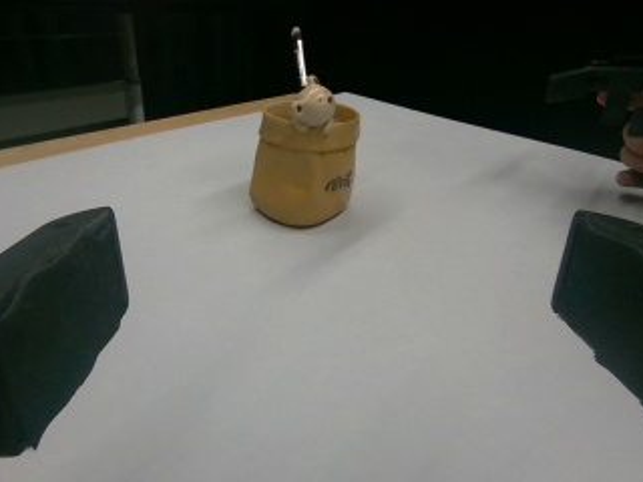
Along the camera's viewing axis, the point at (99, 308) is 76 millimetres out.
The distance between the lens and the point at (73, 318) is 69 millimetres.
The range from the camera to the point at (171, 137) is 478 millimetres.
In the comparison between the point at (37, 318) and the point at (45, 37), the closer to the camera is the point at (37, 318).
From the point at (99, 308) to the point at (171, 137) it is 440 millimetres.
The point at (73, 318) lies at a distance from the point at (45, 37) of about 2065 millimetres.
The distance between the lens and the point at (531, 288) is 299 millimetres.
